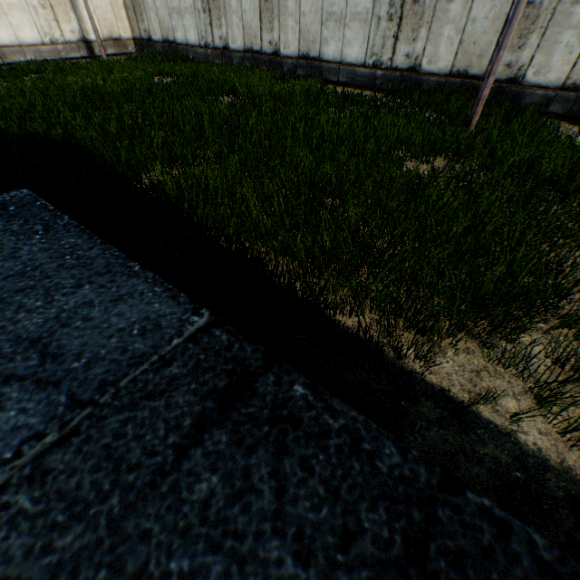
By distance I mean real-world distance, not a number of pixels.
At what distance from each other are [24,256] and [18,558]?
3.01m

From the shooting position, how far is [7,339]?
2500 millimetres

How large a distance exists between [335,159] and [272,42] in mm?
12514

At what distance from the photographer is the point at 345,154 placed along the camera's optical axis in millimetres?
6621

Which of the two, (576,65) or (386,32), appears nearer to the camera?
(576,65)

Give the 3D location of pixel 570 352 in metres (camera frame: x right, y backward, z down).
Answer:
(3.20, -3.31, 0.72)

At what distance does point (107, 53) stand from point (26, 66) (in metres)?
7.18

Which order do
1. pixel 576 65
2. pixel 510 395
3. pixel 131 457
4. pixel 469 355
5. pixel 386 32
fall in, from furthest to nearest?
pixel 386 32 > pixel 576 65 > pixel 469 355 > pixel 510 395 > pixel 131 457

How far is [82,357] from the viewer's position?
7.82 feet

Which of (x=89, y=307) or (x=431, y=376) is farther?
(x=431, y=376)

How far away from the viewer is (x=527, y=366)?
3170 mm

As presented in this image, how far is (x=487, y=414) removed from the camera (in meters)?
2.79

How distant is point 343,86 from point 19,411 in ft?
55.5

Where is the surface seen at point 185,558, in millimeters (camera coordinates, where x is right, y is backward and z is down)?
(-552, -1530, 1418)

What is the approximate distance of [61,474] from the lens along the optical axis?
1794 mm

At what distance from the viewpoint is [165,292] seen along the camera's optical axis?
294cm

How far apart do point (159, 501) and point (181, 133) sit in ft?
26.4

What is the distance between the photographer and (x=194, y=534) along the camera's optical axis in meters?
1.60

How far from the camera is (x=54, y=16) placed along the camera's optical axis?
56.3ft

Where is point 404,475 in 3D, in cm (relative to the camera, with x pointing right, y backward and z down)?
(72, -182, 116)

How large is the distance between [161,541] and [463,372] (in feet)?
9.91

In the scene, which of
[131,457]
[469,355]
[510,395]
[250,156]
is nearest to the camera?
[131,457]

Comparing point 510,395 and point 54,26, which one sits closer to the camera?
point 510,395
